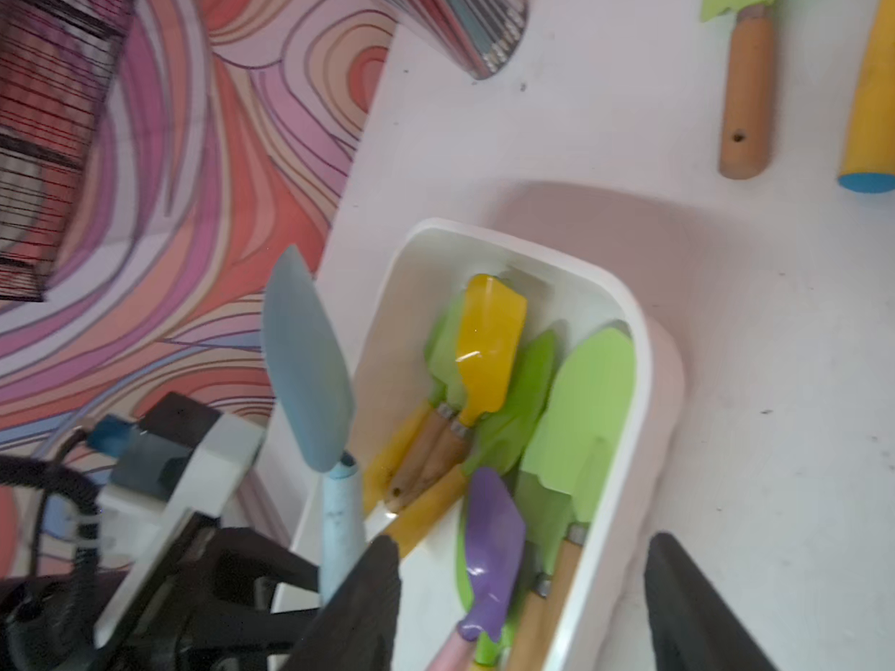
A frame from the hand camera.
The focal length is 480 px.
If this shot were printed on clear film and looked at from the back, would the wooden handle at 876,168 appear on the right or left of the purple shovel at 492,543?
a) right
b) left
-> b)
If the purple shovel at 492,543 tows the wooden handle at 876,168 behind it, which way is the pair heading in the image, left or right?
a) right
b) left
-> b)
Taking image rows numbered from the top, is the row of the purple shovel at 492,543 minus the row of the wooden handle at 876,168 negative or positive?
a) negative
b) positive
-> b)
